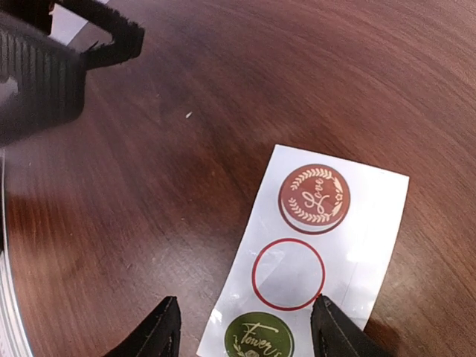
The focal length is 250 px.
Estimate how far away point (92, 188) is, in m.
0.170
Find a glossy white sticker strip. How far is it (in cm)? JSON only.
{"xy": [349, 223], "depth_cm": 10.1}
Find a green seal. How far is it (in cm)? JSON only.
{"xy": [259, 338], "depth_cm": 9.9}
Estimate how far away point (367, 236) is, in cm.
9.6
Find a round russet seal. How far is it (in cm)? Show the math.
Location: (314, 197)
Edge pixels: (314, 163), (314, 233)
Size in the image = 233 − 163 = 70 px
Real size ≈ 3.2 cm
Distance from the camera = focal length × real size ÷ size in the image = 250 × 3.2 ÷ 70 = 11.4 cm
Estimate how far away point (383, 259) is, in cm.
9.1
